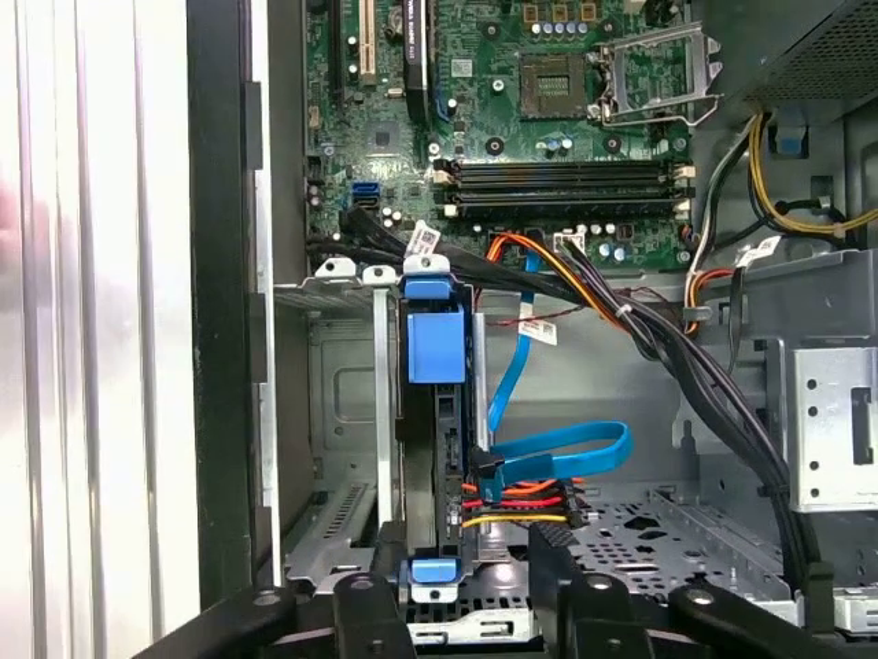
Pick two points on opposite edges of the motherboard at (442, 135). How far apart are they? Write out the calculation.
Actual size ≈ 24.2 cm
Endpoints: (307, 135), (689, 135)
Size in the image = 689 − 307 = 382 px
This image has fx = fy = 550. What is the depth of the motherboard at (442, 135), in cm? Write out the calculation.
Depth = focal length × actual size ÷ size in the image = 550 × 24.2 ÷ 382 = 34.8 cm
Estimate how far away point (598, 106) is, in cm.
34.4
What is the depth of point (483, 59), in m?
0.35
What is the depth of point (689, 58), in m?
0.34
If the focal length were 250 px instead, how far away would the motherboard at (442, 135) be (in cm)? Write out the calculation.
Depth = focal length × actual size ÷ size in the image = 250 × 24.2 ÷ 382 = 15.8 cm
